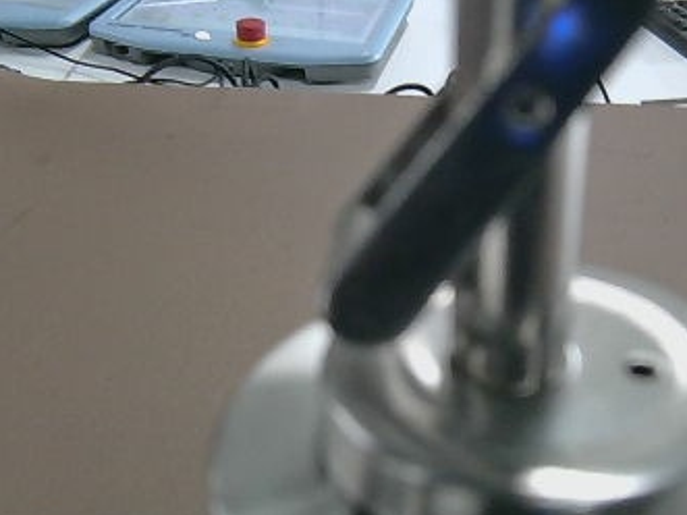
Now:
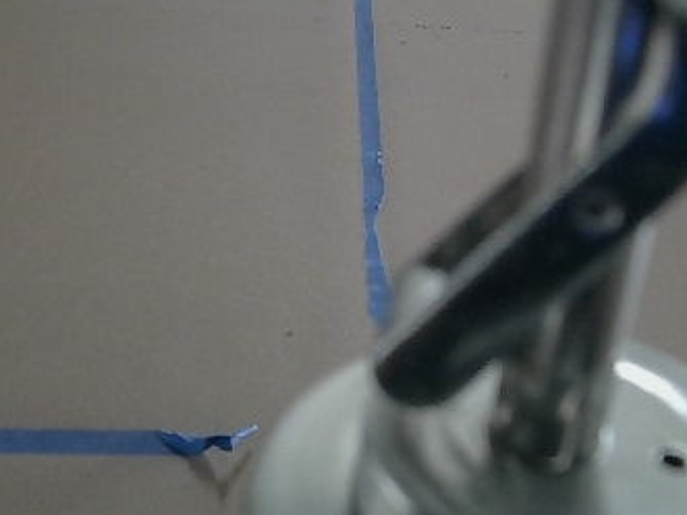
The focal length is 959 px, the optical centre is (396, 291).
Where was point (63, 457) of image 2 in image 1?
out of view
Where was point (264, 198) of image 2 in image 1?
hidden
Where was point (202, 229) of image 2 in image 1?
hidden
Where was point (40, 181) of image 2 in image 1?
[241, 307]
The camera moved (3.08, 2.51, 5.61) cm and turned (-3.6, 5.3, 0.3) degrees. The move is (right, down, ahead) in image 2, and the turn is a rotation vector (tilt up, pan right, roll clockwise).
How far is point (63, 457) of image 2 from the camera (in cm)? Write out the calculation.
Same point in image 1: out of view, so can't triangulate
Estimated depth: about 29.0 cm
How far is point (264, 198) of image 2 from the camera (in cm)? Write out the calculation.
Same point in image 1: hidden, so can't triangulate
Estimated depth: about 40.9 cm
